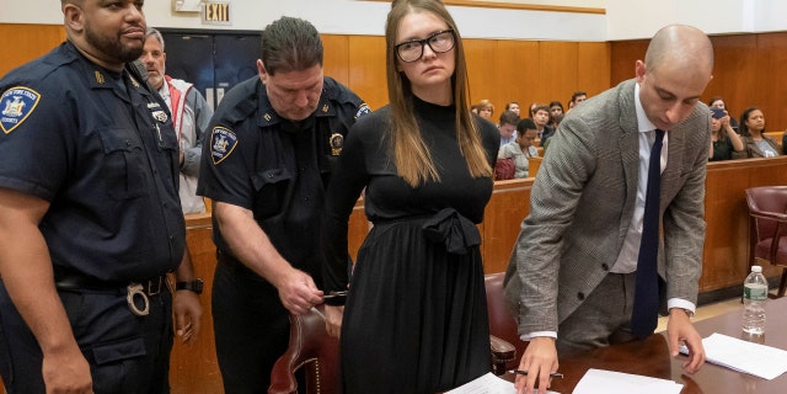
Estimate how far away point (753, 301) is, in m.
2.219
